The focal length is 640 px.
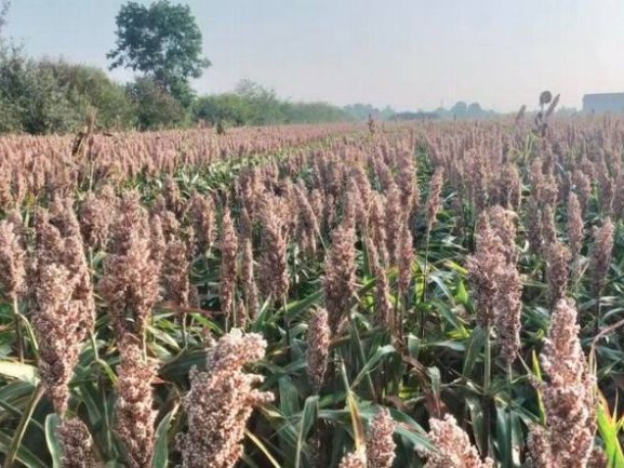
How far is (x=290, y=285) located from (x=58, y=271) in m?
3.17

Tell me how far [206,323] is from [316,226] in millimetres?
1293

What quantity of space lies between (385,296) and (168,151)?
9.99 meters

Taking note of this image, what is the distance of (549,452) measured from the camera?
113 cm

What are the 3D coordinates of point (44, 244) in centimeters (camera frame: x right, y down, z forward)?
(-100, 4, 248)

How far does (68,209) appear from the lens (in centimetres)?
347

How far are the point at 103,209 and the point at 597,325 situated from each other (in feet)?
10.6

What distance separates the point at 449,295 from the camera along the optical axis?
4405mm

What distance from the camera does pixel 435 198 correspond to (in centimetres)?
429

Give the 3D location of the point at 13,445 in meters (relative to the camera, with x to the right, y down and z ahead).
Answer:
(-0.94, 0.67, 2.08)

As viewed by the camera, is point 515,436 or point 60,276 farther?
point 515,436

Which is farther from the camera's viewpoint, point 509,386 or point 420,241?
point 420,241

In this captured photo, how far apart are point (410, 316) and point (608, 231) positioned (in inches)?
56.7

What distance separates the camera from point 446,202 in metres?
9.15

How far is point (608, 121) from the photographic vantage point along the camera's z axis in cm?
1966

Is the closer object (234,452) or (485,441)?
(234,452)

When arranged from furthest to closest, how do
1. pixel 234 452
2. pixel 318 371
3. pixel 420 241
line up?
pixel 420 241 → pixel 318 371 → pixel 234 452

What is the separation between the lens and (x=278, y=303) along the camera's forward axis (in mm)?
4716

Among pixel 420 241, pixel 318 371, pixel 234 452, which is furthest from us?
pixel 420 241

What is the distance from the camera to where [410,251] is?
3188 mm

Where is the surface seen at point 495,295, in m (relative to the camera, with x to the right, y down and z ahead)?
(0.70, 0.23, 2.39)

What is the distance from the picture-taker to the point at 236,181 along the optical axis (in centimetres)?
767

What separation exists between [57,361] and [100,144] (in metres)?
8.78
